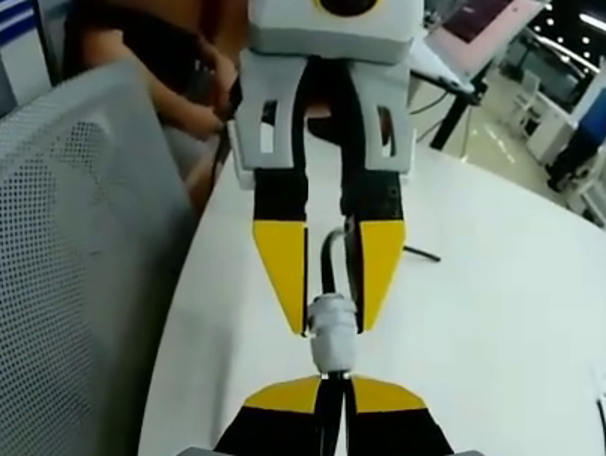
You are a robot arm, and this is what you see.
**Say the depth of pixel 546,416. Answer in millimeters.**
about 246 mm

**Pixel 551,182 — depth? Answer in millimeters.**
about 2831 mm

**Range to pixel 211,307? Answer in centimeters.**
about 26.0 cm

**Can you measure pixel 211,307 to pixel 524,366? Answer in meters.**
about 0.360 m

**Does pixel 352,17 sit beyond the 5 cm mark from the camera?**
yes

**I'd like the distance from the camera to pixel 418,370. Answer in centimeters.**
about 26.6 cm

